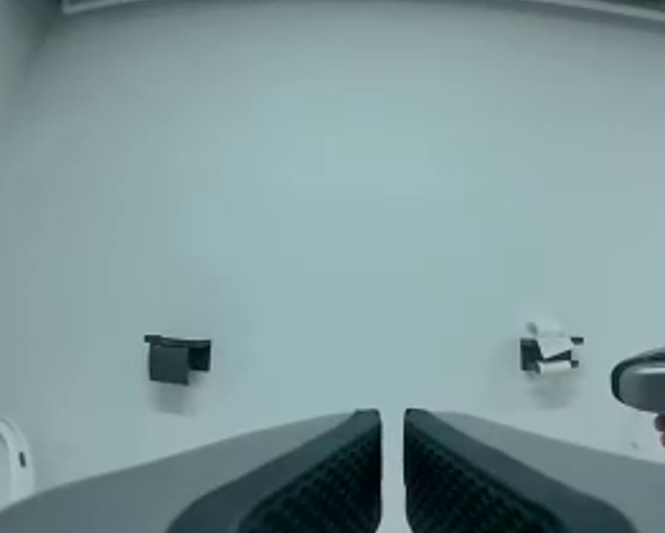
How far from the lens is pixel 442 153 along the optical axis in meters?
1.243

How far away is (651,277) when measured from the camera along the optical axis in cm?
107.6

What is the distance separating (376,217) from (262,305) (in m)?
0.463

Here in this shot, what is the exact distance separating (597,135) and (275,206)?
1235 mm

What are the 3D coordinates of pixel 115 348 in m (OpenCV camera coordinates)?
(-0.743, 0.291, 1.258)

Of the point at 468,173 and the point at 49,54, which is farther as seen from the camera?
the point at 49,54

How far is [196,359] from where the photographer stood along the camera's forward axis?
1.212 meters

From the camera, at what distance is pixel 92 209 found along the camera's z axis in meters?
1.365

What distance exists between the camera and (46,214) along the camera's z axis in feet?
4.561

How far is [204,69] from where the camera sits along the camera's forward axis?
1425 millimetres

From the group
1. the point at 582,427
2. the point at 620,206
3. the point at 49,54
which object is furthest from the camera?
the point at 49,54

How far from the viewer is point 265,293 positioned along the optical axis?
48.39 inches

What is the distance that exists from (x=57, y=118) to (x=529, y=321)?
2.061 m

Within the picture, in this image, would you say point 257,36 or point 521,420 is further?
point 257,36

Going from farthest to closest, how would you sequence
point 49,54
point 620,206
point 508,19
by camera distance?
point 49,54 > point 508,19 > point 620,206

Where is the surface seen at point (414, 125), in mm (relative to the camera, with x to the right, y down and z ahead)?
(287, -501, 1274)

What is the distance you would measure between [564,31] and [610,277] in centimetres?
109.1

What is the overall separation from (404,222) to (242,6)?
4.022 ft

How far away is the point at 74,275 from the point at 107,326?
0.246 meters

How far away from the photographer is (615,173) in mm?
1154

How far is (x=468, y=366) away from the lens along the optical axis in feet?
3.657

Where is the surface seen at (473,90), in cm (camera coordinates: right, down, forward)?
(52.2, -66.3, 127.4)

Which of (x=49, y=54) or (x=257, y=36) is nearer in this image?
(x=257, y=36)
